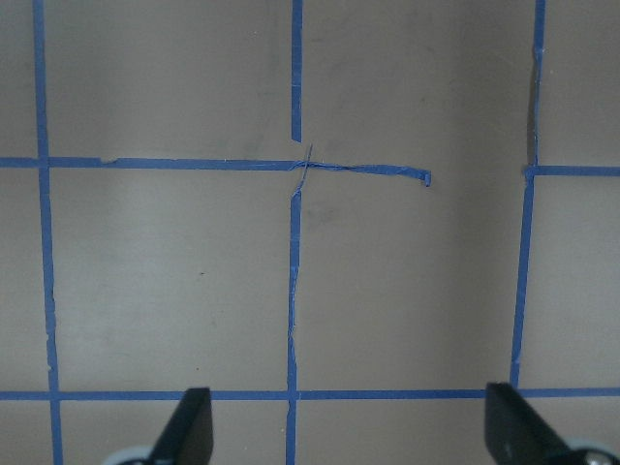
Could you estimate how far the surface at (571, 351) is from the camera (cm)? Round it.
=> 48 centimetres or so.
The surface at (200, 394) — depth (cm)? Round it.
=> I'd estimate 14 centimetres.
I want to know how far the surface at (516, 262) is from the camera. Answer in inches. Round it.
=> Around 18 inches.
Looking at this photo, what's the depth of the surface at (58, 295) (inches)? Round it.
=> That's 17 inches.
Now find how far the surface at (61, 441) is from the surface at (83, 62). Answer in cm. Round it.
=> I get 38 centimetres.
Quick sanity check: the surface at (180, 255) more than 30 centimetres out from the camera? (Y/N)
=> Y
